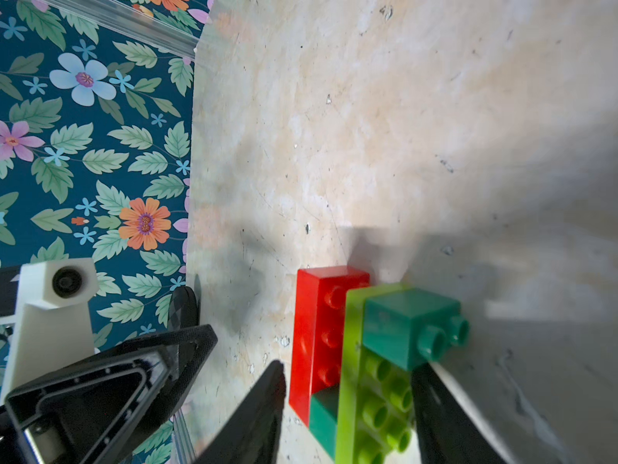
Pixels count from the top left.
Where along the depth axis is the lime-green brick at [376, 402], counting from the camera in millimeters?
94 mm from the camera.

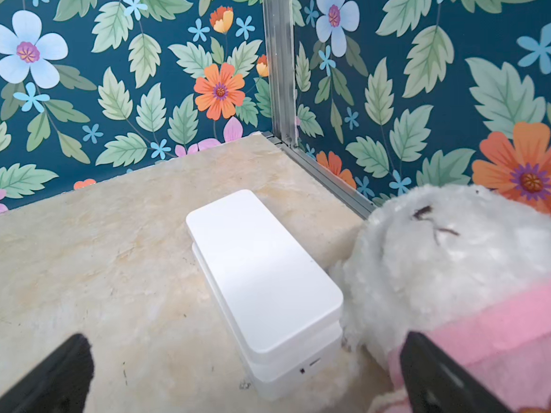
Where along the depth axis is the point at [300, 305], counting from the camera in millimeters?
213 mm from the camera.

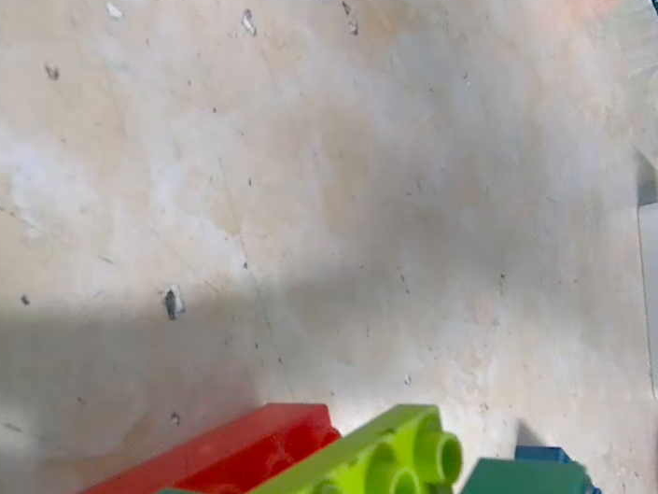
Where along the depth axis is the point at [272, 381], counting from the camera in millimeters?
162 mm from the camera.

